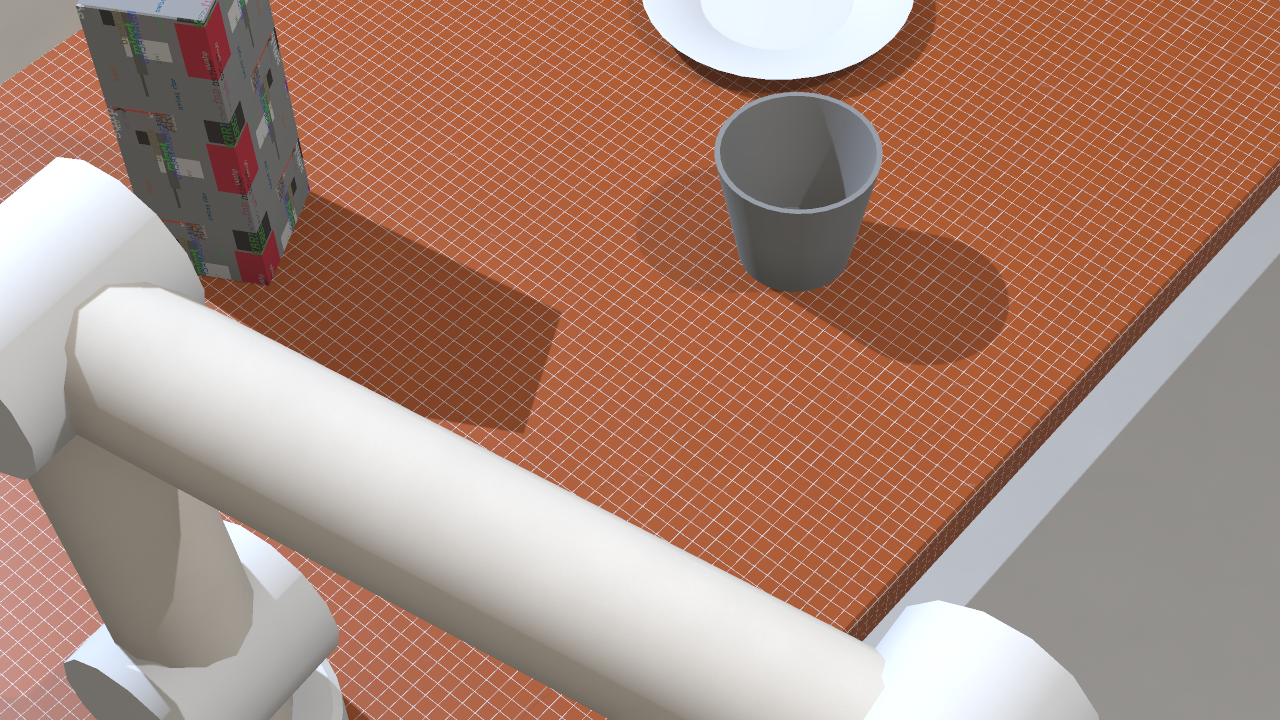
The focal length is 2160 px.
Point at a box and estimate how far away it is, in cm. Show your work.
Pixel: (204, 125)
Edge pixels: (122, 154), (293, 117)
Size in pixels = √((293 − 122)² + (154 − 117)²) = 175 px
True size ≈ 9.8 cm
Distance from the camera = focal length × true size ÷ size in pixels = 2160 × 9.8 ÷ 175 = 121.0 cm
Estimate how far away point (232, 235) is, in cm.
117.0
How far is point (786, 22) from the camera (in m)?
1.314
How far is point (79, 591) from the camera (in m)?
1.078
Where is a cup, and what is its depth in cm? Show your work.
Pixel: (796, 173)
Edge pixels: (754, 278), (818, 94)
Size in pixels = √((818 − 754)² + (278 − 94)²) = 195 px
True size ≈ 10.6 cm
Distance from the camera = focal length × true size ÷ size in pixels = 2160 × 10.6 ÷ 195 = 117.4 cm
